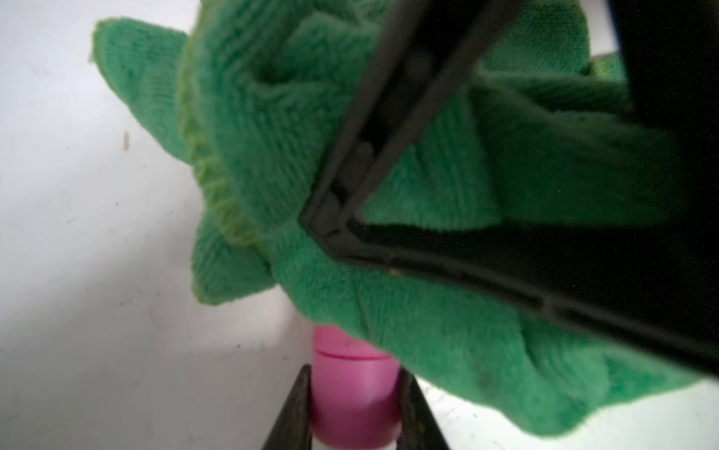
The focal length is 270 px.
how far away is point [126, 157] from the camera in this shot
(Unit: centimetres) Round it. Roughly 10 centimetres from the viewpoint.
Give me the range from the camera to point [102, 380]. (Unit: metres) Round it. That's 0.09 metres.
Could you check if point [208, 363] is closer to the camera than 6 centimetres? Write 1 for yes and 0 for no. 0
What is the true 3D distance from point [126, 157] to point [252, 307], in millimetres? Looks like 77 millimetres.
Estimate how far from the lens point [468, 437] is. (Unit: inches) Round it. Point [468, 437] sits about 4 inches away.
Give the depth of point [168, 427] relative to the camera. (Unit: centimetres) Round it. Depth: 9 centimetres.
